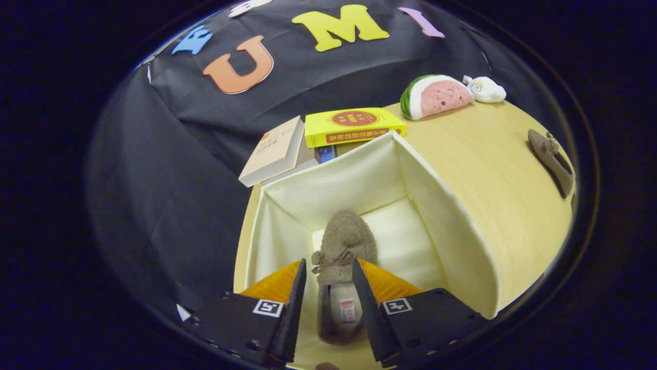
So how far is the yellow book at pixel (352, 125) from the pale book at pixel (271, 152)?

roughly 22.6 centimetres

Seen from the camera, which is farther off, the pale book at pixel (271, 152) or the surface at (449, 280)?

the pale book at pixel (271, 152)

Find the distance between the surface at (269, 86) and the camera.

roughly 54.6 centimetres

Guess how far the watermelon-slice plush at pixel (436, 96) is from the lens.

roughly 35.2 centimetres

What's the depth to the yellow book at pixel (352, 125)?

roughly 38.9 centimetres

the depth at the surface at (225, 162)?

roughly 78.1 centimetres

